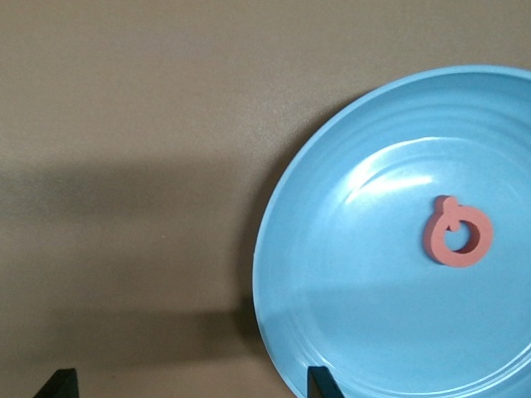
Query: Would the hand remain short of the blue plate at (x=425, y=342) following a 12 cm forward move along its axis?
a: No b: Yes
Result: a
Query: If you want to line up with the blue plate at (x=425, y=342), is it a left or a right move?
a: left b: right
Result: b
